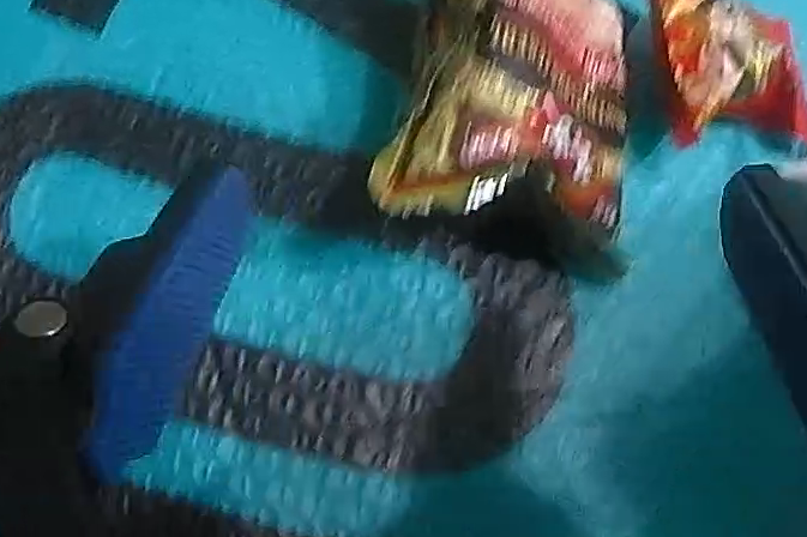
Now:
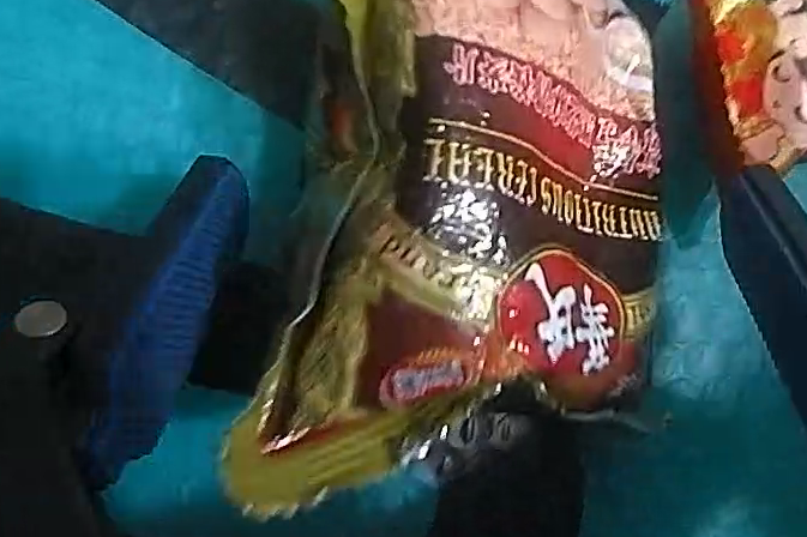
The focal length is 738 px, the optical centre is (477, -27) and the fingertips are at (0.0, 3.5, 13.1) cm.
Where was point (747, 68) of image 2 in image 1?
[688, 47]
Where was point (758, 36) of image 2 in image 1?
[697, 28]
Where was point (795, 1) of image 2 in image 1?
[724, 6]
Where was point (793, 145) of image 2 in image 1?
[717, 95]
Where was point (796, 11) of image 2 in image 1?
[724, 11]
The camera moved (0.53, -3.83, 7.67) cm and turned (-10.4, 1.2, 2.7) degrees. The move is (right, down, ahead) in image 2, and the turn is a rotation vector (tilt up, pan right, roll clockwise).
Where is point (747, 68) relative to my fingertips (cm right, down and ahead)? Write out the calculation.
Same point in image 1: (688, 47)
Lens distortion: small
Without the rotation = (688, 47) rotated by (10.4, -1.2, -2.7) degrees = (671, -97)
Disparity in y = -97 - 68 = -165 px
Pixels from centre = -97 - (-27) = -70 px
Depth = (focal length * move down - pixels from centre * move ahead) / disparity = (738 * (-3.83) - (-70) * 7.67) / (-165) = (-2826.54 - (-536.9)) / (-165) = -2289.64 / (-165) = 13.9 cm
Right of the camera ~ 5.4 cm
Down from the camera ~ 1.9 cm
Offset = (right, down, depth) - fingertips = (5.4, 1.9, 13.9) - (0.0, 3.5, 13.1) = (5.4, -1.6, 0.8) cm
Between the fingers? no
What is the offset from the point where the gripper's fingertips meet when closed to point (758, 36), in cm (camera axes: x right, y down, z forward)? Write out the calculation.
Same point in image 1: (697, 28)
Lens distortion: small
Without the rotation = (697, 28) rotated by (10.4, -1.2, -2.7) degrees = (680, -116)
Disparity in y = -116 - 36 = -152 px
Pixels from centre = -116 - (-27) = -89 px
Depth = (focal length * move down - pixels from centre * move ahead) / disparity = (738 * (-3.83) - (-89) * 7.67) / (-152) = (-2826.54 - (-682.63)) / (-152) = -2143.91 / (-152) = 14.1 cm
Right of the camera ~ 5.7 cm
Down from the camera ~ 1.3 cm
Offset = (right, down, depth) - fingertips = (5.7, 1.3, 14.1) - (0.0, 3.5, 13.1) = (5.7, -2.2, 1.0) cm
Between the fingers? no
